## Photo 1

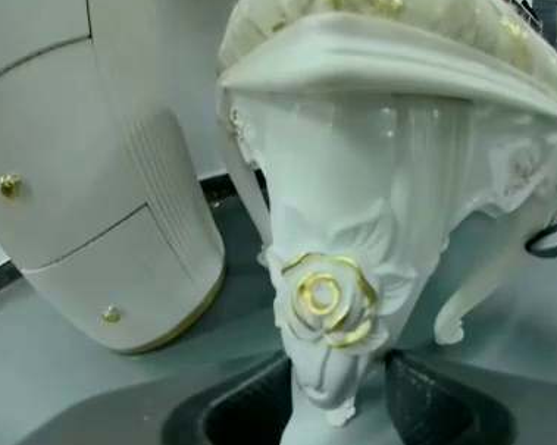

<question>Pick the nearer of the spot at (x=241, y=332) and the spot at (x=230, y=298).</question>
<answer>The spot at (x=241, y=332).</answer>
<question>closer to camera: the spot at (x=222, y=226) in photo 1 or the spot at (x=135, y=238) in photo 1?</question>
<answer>The spot at (x=135, y=238) in photo 1.</answer>
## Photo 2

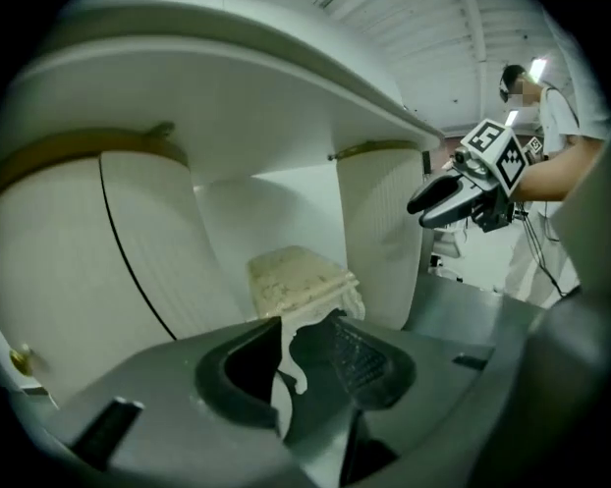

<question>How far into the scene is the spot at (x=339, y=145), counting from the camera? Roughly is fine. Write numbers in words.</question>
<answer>Thirty-four centimetres.</answer>
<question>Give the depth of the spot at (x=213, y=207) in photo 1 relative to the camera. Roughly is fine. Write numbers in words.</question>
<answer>Seventy-seven centimetres.</answer>
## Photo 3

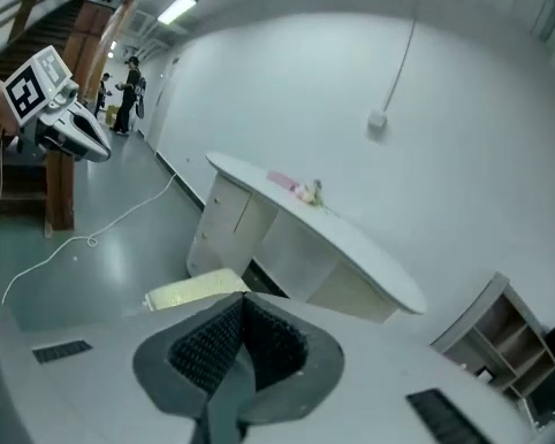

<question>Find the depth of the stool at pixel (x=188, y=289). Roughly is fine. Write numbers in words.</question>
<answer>Fifty-two centimetres.</answer>
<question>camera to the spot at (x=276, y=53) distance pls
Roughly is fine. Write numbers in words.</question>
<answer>One hundred five centimetres.</answer>
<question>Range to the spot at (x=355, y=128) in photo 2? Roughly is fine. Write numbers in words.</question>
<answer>Twenty-three centimetres.</answer>
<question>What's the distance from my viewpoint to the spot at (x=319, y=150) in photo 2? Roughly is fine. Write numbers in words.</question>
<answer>Thirty-seven centimetres.</answer>
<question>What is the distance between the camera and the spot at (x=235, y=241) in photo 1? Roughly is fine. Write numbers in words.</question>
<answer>Sixty-two centimetres.</answer>
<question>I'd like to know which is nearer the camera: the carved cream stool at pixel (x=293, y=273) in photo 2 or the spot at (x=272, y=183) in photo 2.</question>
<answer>The carved cream stool at pixel (x=293, y=273) in photo 2.</answer>
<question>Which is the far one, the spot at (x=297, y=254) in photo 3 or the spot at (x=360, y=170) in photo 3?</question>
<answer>The spot at (x=297, y=254) in photo 3.</answer>
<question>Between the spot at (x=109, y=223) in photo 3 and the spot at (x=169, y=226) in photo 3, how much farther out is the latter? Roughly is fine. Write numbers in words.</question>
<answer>Thirty-six centimetres.</answer>
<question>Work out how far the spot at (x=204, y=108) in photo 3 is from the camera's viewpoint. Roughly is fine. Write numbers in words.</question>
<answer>One hundred fifty-six centimetres.</answer>
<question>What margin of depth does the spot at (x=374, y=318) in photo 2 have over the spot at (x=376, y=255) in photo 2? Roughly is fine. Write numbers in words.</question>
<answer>Eight centimetres.</answer>
